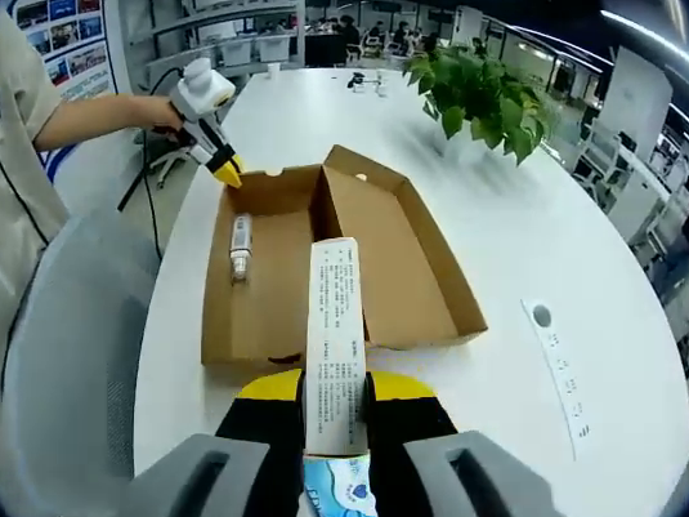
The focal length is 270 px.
the white table at pixel column 567, row 258 distance from viewpoint = 43 cm
dist the potted plant at pixel column 483, row 97 to the shoe box at pixel column 406, row 271 = 42 cm
the spot at column 492, row 145 distance from viewpoint = 52 cm
